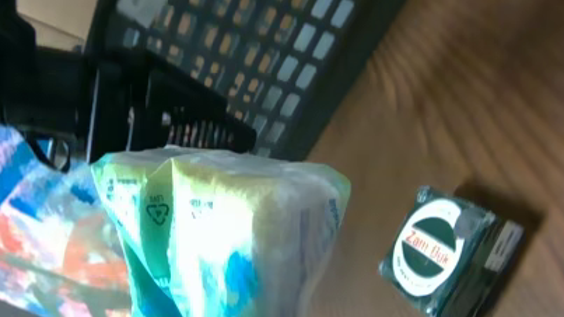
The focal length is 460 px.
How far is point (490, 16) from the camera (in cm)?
31.3
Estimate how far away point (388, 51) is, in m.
0.44
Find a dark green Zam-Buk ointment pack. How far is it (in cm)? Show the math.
Location: (445, 265)
Edges: (422, 310), (475, 205)
Apparent size = √((475 − 422)² + (310 − 205)²) = 118 px
Real size ≈ 6.1 cm
Depth = focal length × real size ÷ apparent size = 460 × 6.1 ÷ 118 = 23.8 cm
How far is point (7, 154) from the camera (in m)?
1.09
